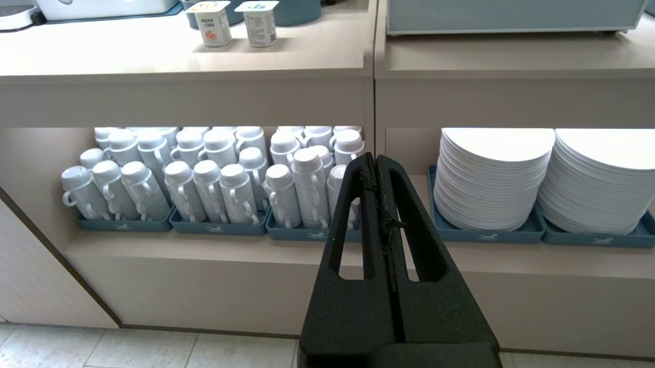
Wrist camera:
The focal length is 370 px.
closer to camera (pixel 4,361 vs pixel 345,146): pixel 345,146
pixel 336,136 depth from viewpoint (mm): 947
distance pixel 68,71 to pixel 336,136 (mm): 553
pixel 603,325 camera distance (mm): 923
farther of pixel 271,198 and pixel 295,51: pixel 271,198
